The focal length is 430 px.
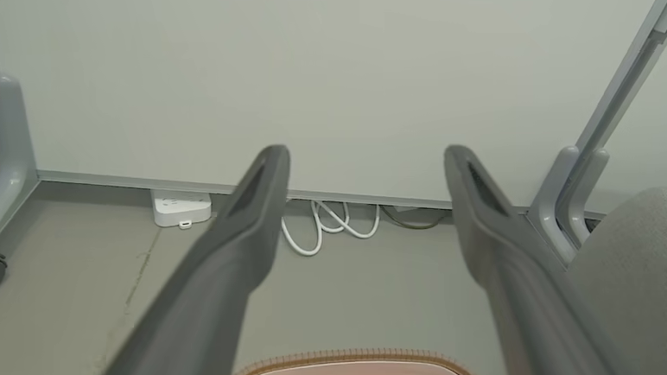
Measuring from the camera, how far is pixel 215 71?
0.624m

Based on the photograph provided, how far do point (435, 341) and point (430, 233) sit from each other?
9.59 inches

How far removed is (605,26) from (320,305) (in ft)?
2.123

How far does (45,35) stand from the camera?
0.574 meters

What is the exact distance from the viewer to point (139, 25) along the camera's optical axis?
57.3 cm

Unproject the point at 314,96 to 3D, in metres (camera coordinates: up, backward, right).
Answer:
(0.144, -0.662, -0.032)

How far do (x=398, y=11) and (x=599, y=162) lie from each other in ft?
1.757

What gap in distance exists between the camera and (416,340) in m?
0.682

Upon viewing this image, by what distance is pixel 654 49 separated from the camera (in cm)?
65.2

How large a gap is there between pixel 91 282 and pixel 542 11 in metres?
0.786

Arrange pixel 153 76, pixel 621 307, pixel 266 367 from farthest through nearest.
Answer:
pixel 153 76 → pixel 621 307 → pixel 266 367

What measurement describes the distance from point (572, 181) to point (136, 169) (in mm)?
825

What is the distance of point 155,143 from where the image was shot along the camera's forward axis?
69.5cm

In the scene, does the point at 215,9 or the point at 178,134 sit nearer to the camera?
the point at 215,9

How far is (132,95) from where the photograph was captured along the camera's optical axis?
639 millimetres

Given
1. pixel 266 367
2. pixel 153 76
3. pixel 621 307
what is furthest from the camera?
pixel 153 76

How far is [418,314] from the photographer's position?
0.718 m

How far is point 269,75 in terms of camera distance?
633mm

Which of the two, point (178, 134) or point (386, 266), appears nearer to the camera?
point (178, 134)

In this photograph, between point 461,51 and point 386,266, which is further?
point 386,266

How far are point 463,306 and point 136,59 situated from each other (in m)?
0.650

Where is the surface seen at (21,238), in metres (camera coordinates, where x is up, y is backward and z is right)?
(-0.075, -0.705, -0.478)

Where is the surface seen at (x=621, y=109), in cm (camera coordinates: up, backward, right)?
(14.3, -72.8, 54.0)
